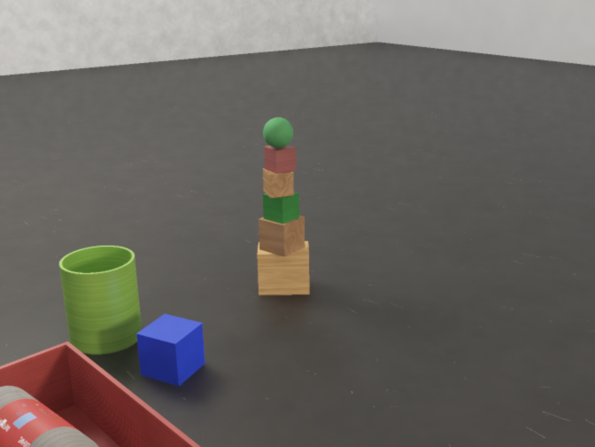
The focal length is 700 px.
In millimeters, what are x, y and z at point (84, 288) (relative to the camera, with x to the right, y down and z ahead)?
(-248, 76, 804)

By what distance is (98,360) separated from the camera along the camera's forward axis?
81.9 cm

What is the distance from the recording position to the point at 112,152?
1.798 meters

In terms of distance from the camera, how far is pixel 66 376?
2.345 feet

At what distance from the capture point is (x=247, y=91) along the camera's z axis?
2671 mm

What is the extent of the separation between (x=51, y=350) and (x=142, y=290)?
0.309 meters

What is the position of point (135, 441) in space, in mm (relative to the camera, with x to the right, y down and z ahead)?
(-149, 199, 634)

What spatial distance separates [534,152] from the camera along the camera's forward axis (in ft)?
5.633

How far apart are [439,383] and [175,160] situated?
109.2 cm

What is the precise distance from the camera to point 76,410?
72.0 centimetres

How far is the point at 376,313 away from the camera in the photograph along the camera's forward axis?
928mm

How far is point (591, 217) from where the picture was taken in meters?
1.269

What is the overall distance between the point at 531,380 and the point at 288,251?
349 millimetres

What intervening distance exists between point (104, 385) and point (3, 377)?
0.104m

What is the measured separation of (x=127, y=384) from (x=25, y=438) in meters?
0.226

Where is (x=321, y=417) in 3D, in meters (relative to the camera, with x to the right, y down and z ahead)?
(0.025, 0.197, 0.713)

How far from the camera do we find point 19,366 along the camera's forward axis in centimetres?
67.5

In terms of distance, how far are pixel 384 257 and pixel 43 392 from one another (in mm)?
579
